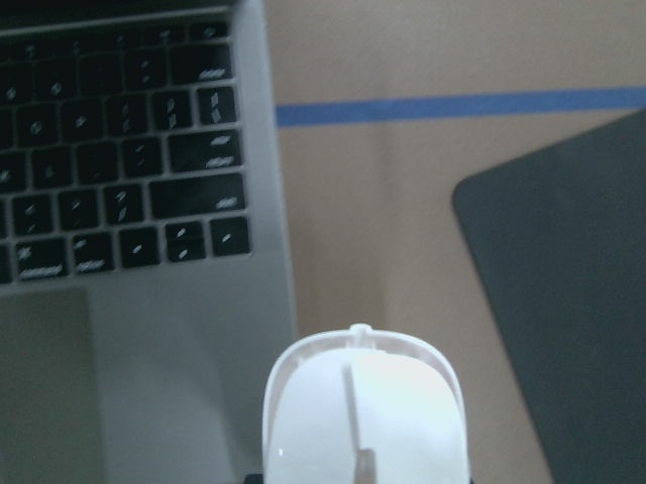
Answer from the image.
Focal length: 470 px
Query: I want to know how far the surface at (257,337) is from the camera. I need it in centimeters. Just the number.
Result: 20.6
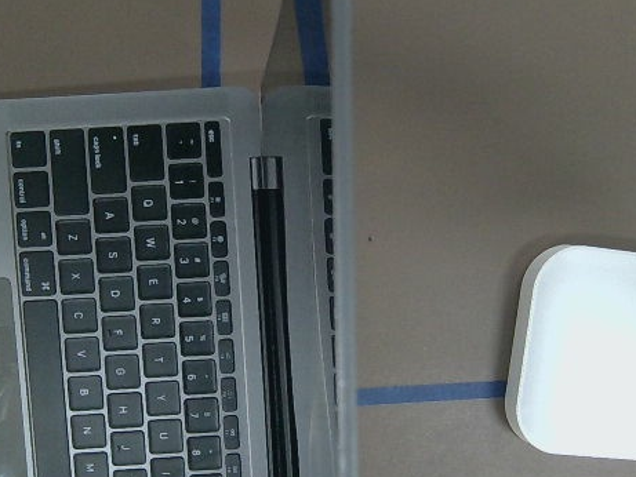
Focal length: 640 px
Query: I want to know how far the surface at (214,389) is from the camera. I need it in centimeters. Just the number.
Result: 32.9
